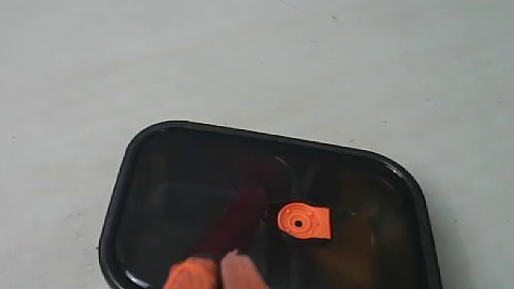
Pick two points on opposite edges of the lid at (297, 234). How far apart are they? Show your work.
True span ~ 23.1 cm
Endpoints: (110, 205), (436, 257)
Span in pixels = sqrt((436 - 110)**2 + (257 - 205)**2) = 330 px
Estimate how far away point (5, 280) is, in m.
0.391
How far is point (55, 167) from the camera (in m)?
0.461
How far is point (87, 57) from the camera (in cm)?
55.9
